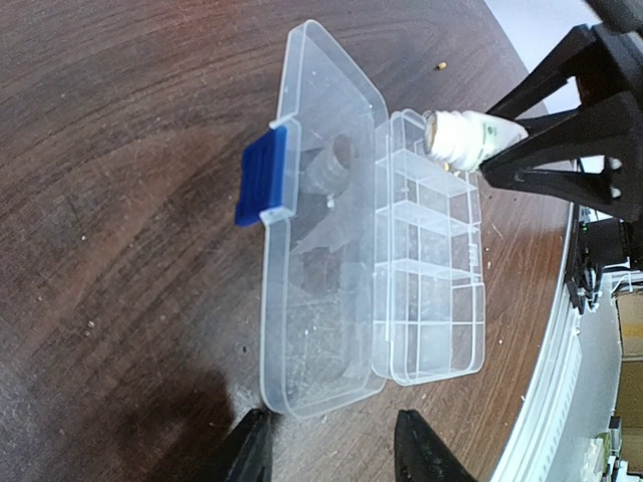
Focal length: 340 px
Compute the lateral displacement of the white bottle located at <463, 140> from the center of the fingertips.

It comes to 57 mm to the right.

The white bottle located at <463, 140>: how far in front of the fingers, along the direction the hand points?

Looks like 82 mm.

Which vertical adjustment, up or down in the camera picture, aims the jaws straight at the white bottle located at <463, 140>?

Up in the wrist-cam view.

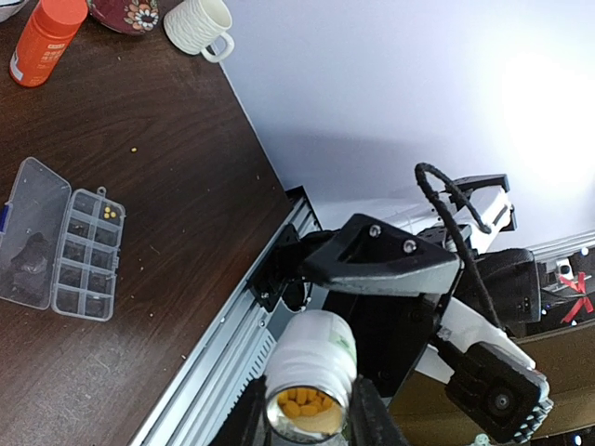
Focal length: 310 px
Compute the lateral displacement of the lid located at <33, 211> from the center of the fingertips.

It comes to 254 mm to the left.

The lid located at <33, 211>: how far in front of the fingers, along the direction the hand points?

Looks like 137 mm.

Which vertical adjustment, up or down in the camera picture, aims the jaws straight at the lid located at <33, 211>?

Up in the wrist-cam view.

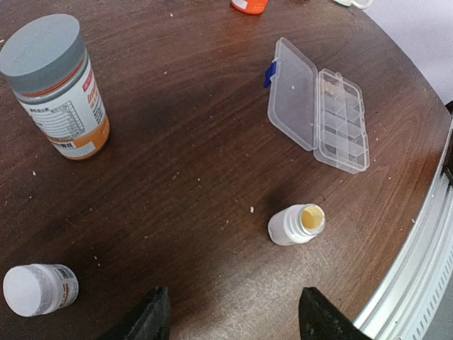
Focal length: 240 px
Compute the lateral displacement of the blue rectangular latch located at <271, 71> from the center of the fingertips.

It comes to 35 mm to the right.

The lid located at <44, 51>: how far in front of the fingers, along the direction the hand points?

Looks like 37 mm.

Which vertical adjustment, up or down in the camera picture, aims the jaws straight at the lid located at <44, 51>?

Up in the wrist-cam view.

